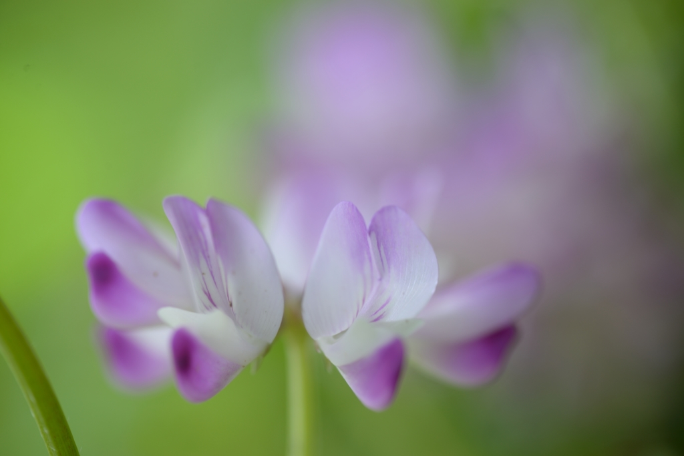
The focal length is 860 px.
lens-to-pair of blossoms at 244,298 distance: 1.9 in
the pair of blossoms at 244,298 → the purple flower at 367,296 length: 0.3 in
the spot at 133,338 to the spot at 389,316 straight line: 0.8 in
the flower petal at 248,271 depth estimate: 1.9 in
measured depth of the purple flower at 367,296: 1.9 in
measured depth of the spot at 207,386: 1.8 in
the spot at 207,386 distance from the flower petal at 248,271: 0.3 in
